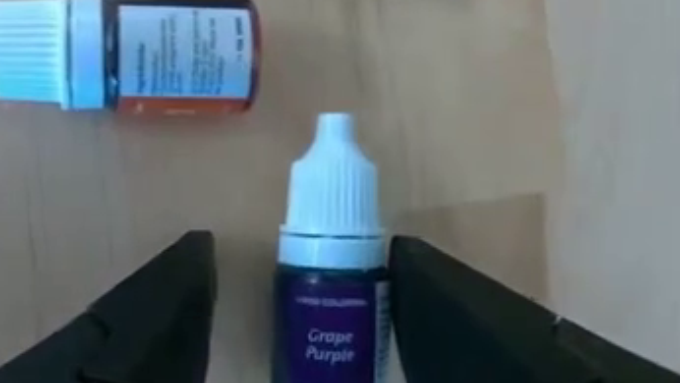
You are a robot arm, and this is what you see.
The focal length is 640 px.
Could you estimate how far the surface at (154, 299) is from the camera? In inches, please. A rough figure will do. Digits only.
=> 3
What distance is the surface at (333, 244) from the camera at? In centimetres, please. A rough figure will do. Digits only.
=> 9
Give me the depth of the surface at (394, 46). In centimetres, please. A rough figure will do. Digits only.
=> 11
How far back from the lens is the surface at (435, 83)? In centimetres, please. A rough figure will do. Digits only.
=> 12
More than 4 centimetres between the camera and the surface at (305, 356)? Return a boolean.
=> true
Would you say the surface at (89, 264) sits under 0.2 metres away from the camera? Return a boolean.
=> true
